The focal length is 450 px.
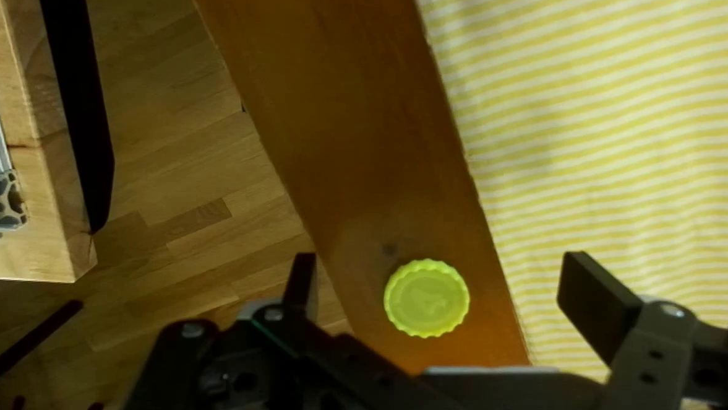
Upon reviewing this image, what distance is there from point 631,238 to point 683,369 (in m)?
0.213

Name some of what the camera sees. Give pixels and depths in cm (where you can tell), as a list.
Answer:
- striped mattress (607,139): 25.4 cm
- yellow ring (427,298)

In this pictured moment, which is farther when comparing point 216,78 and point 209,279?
point 209,279

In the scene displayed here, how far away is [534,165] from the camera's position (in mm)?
261

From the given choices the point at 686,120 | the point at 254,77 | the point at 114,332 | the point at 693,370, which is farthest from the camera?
the point at 114,332

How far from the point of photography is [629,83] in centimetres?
24.4

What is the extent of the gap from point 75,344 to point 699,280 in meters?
1.557

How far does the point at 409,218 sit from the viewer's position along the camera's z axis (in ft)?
0.543

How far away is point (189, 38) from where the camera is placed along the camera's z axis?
0.982 meters

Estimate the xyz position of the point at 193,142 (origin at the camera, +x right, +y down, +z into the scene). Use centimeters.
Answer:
(-40.5, -14.8, 107.6)

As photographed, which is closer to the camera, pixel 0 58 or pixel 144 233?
pixel 0 58

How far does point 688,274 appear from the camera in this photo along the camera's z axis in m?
0.285

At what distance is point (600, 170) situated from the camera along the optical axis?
26.1cm

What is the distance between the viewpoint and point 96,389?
1.418 metres

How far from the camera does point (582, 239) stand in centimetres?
27.8

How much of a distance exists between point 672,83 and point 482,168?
0.347 ft

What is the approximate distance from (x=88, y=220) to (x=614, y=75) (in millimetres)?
355

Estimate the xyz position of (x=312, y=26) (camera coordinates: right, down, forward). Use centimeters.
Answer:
(-1.6, -5.5, 14.1)
